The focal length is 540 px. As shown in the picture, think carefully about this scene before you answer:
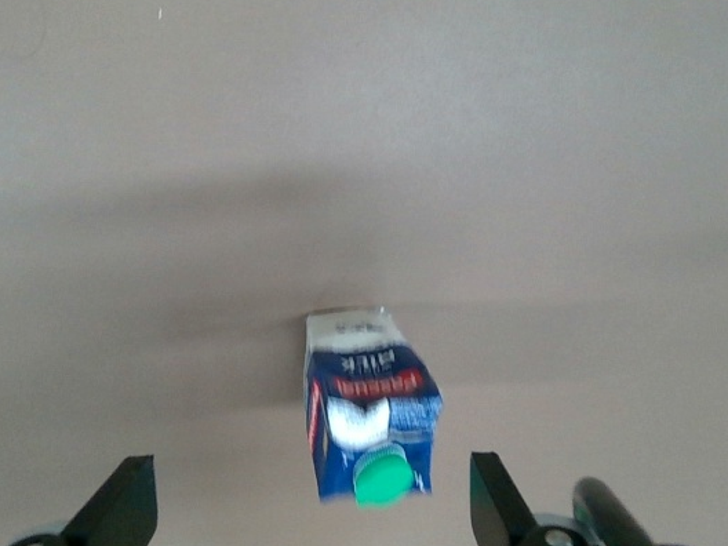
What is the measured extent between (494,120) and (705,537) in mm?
472

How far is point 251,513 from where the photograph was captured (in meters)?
0.522

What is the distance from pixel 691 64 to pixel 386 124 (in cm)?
25.5

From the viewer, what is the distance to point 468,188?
1.502 ft

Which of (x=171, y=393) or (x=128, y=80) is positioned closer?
(x=128, y=80)

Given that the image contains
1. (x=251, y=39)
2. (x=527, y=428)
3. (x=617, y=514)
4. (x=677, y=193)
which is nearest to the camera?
(x=617, y=514)

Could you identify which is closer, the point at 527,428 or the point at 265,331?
the point at 265,331

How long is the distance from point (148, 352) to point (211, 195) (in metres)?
0.157

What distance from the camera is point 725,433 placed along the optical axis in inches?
20.56

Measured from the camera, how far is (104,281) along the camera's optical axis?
46.4cm

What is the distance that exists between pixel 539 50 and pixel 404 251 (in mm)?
198

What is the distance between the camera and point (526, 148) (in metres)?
0.452

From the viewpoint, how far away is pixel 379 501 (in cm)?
29.2

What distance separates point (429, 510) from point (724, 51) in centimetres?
48.4

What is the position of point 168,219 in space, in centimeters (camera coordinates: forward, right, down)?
(45.4, -16.8, -4.6)

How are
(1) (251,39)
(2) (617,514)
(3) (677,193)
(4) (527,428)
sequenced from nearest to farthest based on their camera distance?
(2) (617,514) < (1) (251,39) < (3) (677,193) < (4) (527,428)

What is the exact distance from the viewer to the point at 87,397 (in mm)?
488

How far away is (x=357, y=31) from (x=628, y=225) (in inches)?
11.21

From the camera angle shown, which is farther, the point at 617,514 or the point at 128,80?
the point at 128,80

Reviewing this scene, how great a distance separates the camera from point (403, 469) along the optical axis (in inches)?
11.45

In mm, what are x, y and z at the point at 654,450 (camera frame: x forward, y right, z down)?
(523, 281, 172)

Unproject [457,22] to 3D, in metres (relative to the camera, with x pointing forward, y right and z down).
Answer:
(0.427, 0.074, -0.201)

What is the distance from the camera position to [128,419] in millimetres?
495
